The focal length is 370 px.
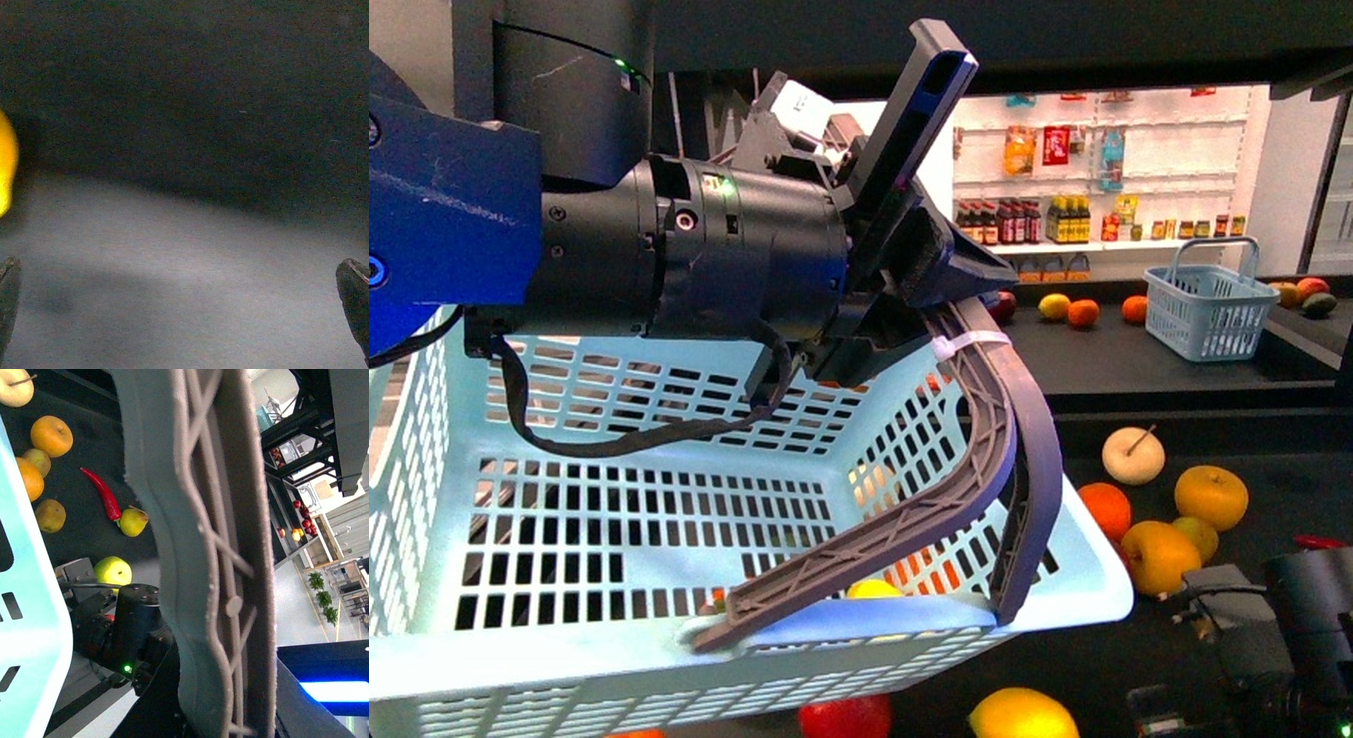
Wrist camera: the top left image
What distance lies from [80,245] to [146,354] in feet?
0.203

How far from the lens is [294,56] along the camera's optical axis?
223 millimetres

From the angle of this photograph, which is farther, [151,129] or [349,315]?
[151,129]

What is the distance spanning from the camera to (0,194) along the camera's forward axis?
14.4cm

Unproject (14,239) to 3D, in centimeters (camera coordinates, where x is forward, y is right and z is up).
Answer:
(17.5, -8.5, -2.7)

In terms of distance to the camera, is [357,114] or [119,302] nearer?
[119,302]

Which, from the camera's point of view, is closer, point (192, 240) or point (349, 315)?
point (349, 315)

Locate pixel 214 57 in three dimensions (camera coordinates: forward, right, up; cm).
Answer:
(21.5, 1.7, 7.3)

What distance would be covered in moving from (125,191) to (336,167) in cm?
11.6

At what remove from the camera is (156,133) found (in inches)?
7.85

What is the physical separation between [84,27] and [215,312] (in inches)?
6.82

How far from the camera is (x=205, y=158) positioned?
7.87 inches

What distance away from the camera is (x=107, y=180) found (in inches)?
7.44

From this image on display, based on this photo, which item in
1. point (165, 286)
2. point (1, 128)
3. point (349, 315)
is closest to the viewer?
point (349, 315)

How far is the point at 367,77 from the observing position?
0.226 metres

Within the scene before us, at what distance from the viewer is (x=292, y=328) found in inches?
7.30

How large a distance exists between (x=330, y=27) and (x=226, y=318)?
0.181 meters

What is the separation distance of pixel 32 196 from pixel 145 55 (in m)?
0.101

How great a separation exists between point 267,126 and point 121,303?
0.404ft

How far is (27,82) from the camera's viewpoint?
196 millimetres

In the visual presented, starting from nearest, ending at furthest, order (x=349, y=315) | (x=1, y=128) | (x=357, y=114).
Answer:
1. (x=349, y=315)
2. (x=1, y=128)
3. (x=357, y=114)

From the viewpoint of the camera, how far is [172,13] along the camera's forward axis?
0.716 feet

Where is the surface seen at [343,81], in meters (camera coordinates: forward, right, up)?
(0.223, 0.091, 0.060)
